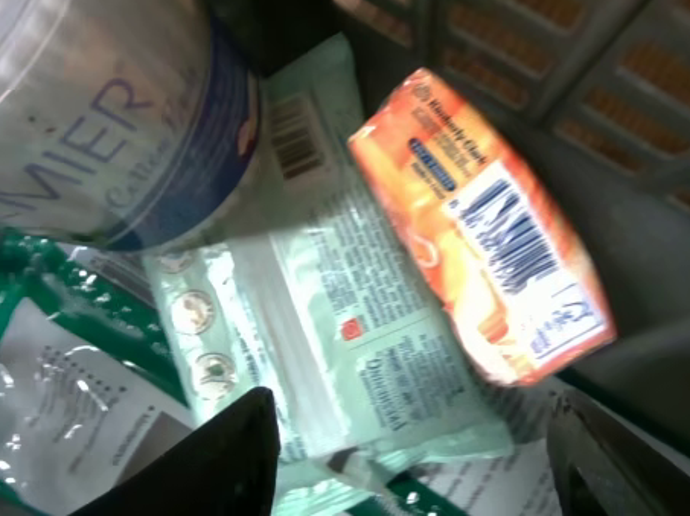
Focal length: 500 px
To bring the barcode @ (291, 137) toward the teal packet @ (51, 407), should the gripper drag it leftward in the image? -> yes
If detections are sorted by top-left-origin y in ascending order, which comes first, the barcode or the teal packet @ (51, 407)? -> the barcode
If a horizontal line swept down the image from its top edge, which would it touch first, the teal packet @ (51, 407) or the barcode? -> the barcode
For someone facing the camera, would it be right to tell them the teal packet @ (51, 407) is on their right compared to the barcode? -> yes
